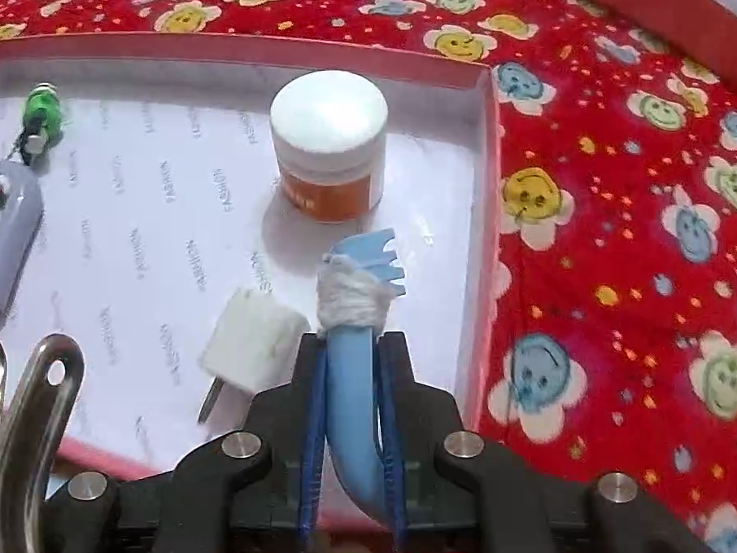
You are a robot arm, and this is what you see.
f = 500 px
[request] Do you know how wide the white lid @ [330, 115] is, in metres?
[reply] 0.039 metres
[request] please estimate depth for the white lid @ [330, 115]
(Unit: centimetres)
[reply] 16.7 centimetres
